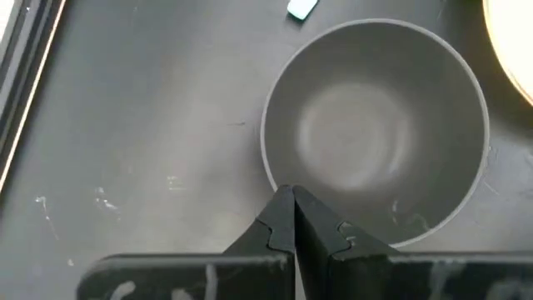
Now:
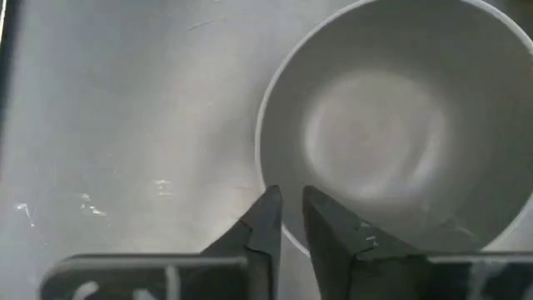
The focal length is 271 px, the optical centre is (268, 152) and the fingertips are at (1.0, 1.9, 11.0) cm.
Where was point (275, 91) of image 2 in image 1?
[273, 98]
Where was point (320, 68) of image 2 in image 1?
[310, 79]
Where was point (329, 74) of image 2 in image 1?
[317, 86]
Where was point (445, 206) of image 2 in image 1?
[409, 199]
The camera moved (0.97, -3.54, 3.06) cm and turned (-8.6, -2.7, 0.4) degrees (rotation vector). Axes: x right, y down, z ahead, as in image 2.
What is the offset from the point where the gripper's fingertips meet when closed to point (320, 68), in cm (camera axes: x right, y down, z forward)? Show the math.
Same point in image 1: (310, 79)
Lens distortion: small
With the camera's turn undone = (310, 79) rotated by (8.6, 2.7, -0.4) degrees = (325, 32)
Parallax in y = 32 - 68 = -36 px
Pixels from centre = 32 - 152 = -120 px
Depth = (focal length * move down - pixels from centre * move ahead) / parallax = (271 * (-3.54) - (-120) * 3.06) / (-36) = (-959.34 - (-367.2)) / (-36) = -592.14 / (-36) = 16.4 cm
Right of the camera = (x - centre x) * depth / focal length = (320 - 268) * 16.4 / 271 = 3.1 cm
Down from the camera = (y - centre y) * depth / focal length = (68 - 152) * 16.4 / 271 = -5.1 cm
From the fingertips = (right, down, depth) - fingertips = (3.1, -5.1, 16.4) - (1.0, 1.9, 11.0) = (2.1, -7.0, 5.4) cm
Between the fingers? no
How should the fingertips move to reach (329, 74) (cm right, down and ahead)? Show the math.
Same point in image 1: (317, 86)
Lens distortion: small
With the camera's turn undone = (317, 86) rotated by (8.6, 2.7, -0.4) degrees = (333, 40)
Parallax in y = 40 - 74 = -34 px
Pixels from centre = 40 - 152 = -112 px
Depth = (focal length * move down - pixels from centre * move ahead) / parallax = (271 * (-3.54) - (-112) * 3.06) / (-34) = (-959.34 - (-342.72)) / (-34) = -616.62 / (-34) = 18.1 cm
Right of the camera = (x - centre x) * depth / focal length = (329 - 268) * 18.1 / 271 = 4.1 cm
Down from the camera = (y - centre y) * depth / focal length = (74 - 152) * 18.1 / 271 = -5.2 cm
From the fingertips = (right, down, depth) - fingertips = (4.1, -5.2, 18.1) - (1.0, 1.9, 11.0) = (3.1, -7.1, 7.1) cm
Between the fingers? no
